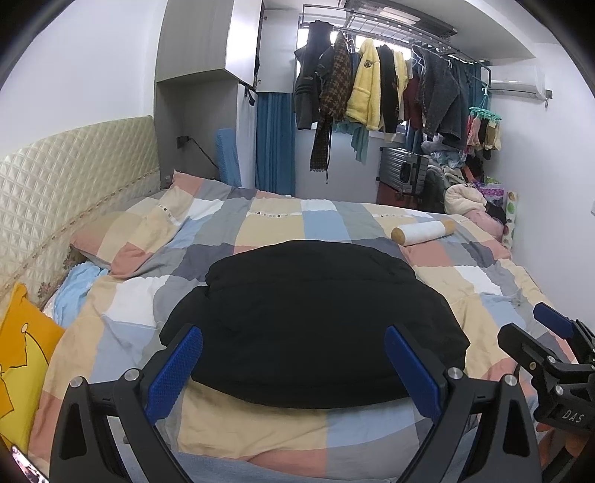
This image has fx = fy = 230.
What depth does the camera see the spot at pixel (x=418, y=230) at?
Around 0.794 metres
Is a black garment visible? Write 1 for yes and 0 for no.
1
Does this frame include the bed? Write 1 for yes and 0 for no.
1
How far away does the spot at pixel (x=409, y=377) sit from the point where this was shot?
Around 0.080 metres
